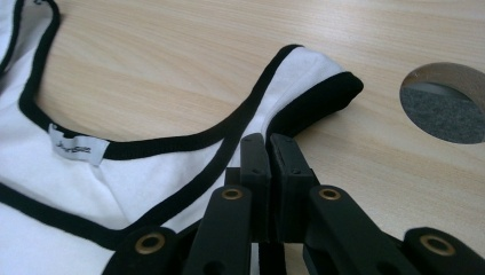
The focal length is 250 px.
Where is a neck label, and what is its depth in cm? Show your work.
Position in the image: (77, 144)
Edge pixels: (71, 158), (79, 134)
Apparent size = √((79 - 71)² + (158 - 134)²) = 25 px
Physical size ≈ 1.5 cm
Distance = focal length × physical size / apparent size = 250 × 1.5 / 25 = 15.0 cm
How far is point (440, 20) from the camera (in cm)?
15.5
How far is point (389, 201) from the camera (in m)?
0.115
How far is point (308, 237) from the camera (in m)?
0.074
